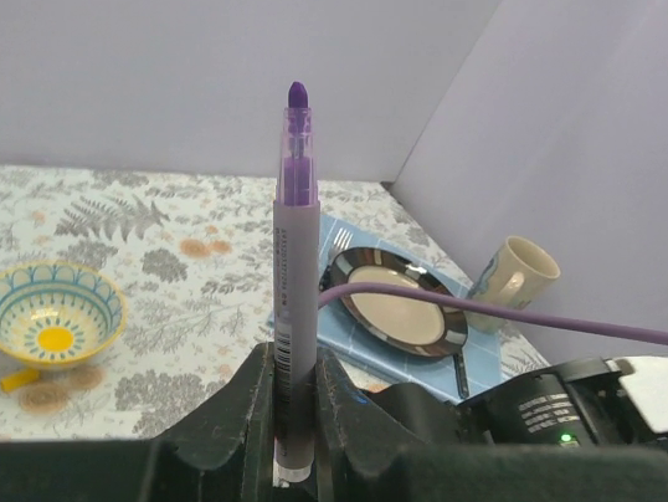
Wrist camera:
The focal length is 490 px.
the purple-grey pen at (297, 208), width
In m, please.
0.010
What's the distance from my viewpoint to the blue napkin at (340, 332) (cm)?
64.4
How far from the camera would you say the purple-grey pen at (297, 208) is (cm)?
11.1
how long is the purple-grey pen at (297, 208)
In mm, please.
104
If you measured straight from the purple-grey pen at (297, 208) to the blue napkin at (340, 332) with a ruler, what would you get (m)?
0.539
